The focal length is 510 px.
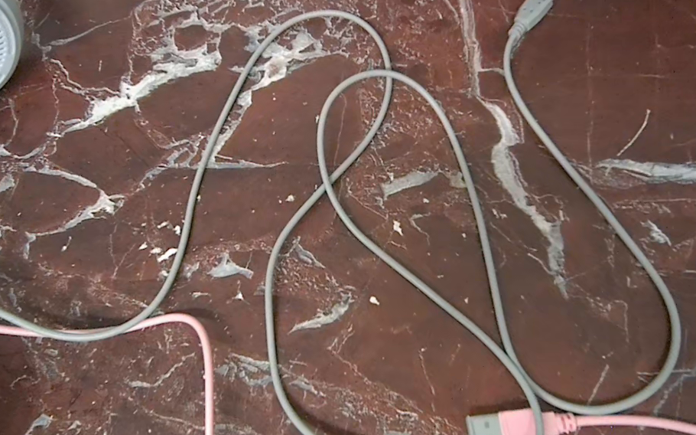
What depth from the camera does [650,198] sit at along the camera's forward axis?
0.915ft

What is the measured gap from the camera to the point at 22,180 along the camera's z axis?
0.334 meters

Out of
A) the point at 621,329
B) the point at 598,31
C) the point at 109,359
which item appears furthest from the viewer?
the point at 598,31

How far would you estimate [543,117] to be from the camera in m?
0.301

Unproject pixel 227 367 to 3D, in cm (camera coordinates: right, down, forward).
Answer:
(-6.4, 7.3, 28.3)

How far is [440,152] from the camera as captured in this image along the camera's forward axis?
0.994ft

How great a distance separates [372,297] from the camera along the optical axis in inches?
11.15

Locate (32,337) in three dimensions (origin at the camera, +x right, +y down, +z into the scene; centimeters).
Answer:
(-18.0, 6.3, 30.2)

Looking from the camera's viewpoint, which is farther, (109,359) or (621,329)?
(109,359)

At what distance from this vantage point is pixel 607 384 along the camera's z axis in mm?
256

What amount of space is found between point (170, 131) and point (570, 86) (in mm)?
250

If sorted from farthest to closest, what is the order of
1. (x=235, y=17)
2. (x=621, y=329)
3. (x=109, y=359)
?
(x=235, y=17)
(x=109, y=359)
(x=621, y=329)

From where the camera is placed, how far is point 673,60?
30.1 centimetres

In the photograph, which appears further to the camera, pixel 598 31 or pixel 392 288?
pixel 598 31

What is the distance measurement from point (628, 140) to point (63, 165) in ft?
1.132

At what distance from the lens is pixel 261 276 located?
0.295 m

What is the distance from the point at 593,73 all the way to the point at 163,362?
293 mm

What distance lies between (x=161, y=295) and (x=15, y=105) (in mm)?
181

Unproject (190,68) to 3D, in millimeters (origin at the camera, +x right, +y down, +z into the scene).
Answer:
(-107, -95, 344)

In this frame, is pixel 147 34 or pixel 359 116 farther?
pixel 147 34

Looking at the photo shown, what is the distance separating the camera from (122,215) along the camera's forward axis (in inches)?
12.49

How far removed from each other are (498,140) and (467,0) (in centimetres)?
9.7

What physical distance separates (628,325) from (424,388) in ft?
0.348
